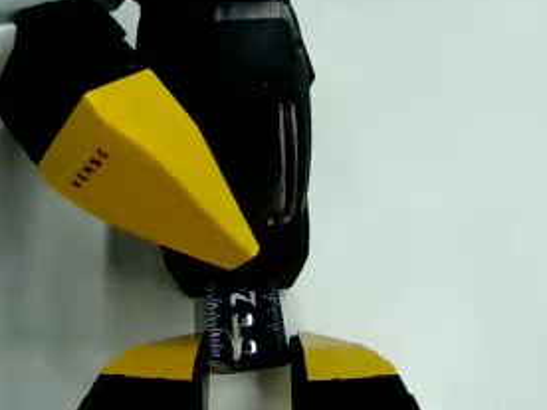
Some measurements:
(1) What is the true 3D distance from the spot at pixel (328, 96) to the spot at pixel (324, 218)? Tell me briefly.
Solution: That's roughly 0.066 m.
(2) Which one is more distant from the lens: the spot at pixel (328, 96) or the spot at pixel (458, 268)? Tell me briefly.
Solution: the spot at pixel (328, 96)
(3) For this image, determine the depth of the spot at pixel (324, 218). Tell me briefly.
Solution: About 0.157 m from the camera.
